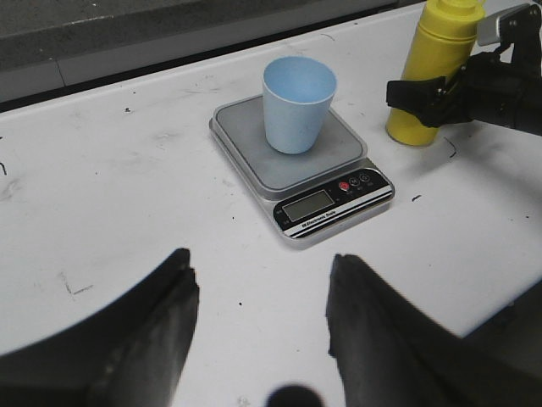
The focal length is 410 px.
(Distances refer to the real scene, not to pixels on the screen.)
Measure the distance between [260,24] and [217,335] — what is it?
46.7 centimetres

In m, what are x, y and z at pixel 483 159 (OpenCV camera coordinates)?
(0.270, -0.032, 0.533)

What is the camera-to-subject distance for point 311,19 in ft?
2.263

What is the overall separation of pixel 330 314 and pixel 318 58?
0.586 metres

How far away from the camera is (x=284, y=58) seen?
42.9 cm

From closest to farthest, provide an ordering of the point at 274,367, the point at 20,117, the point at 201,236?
1. the point at 274,367
2. the point at 201,236
3. the point at 20,117

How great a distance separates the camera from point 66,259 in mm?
399

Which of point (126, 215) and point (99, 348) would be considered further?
point (126, 215)

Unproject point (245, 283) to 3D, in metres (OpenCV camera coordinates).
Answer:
(-0.025, 0.094, 0.397)

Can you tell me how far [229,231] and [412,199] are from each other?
21.4 cm

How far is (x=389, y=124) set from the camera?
0.540 meters

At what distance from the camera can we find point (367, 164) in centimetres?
48.1

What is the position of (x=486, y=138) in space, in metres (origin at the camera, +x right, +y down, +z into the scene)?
(0.288, -0.061, 0.560)

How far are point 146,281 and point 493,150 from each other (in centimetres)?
55.7

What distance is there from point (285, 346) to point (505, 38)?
0.343 m

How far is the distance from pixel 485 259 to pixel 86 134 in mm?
473

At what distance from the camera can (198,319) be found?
37.1cm

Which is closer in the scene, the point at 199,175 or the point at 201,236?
the point at 201,236

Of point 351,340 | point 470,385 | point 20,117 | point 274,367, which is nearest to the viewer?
point 470,385

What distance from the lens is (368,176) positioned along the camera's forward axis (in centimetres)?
46.9

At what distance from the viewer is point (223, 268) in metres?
0.404

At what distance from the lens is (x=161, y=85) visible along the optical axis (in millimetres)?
577

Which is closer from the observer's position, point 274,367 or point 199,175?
point 274,367
